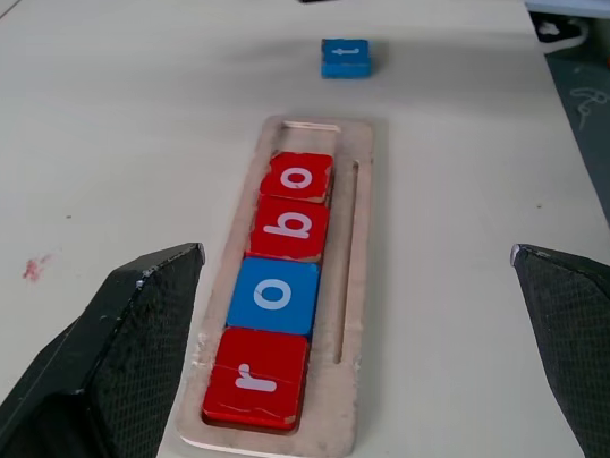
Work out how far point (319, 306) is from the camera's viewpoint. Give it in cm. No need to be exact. 17
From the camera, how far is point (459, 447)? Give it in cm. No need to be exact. 15
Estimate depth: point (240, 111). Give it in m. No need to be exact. 0.26
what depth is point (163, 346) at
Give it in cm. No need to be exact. 8
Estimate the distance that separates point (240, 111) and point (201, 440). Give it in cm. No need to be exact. 18
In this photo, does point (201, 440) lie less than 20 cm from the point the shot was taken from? Yes
